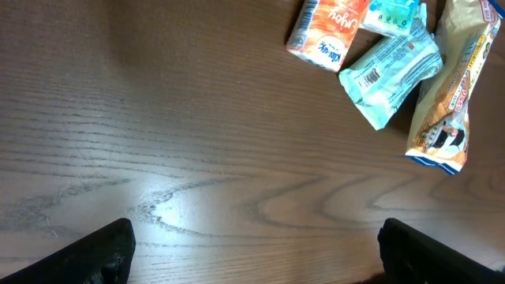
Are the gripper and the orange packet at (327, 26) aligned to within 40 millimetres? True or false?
False
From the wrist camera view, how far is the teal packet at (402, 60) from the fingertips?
My estimate: 262 millimetres.
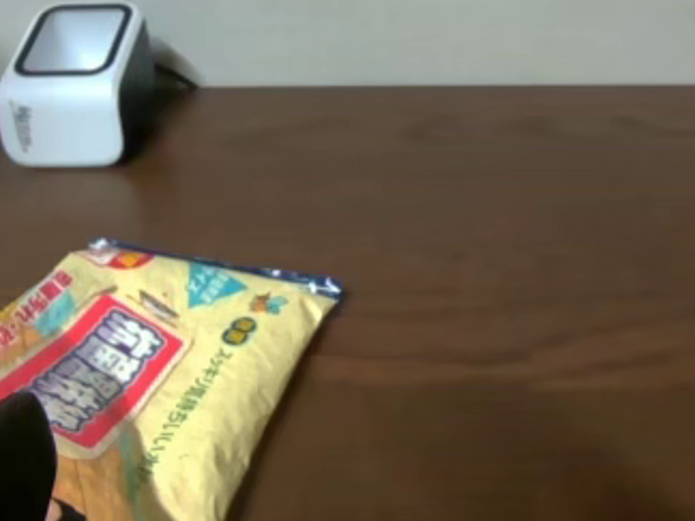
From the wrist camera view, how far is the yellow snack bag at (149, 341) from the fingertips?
My estimate: 222 millimetres.
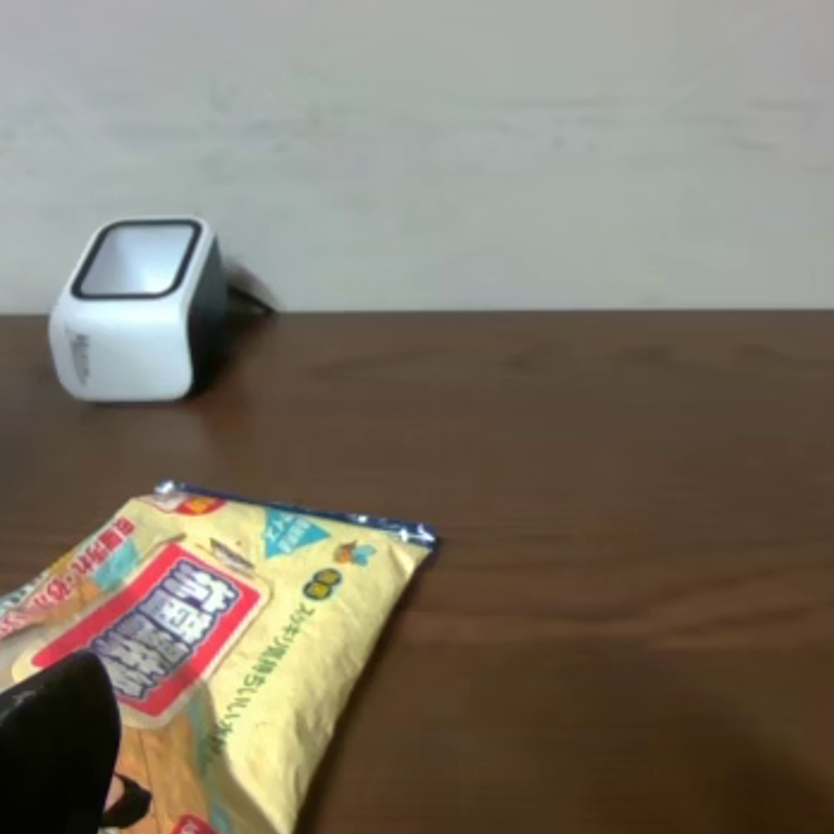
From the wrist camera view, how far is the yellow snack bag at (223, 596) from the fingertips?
My estimate: 222 millimetres.
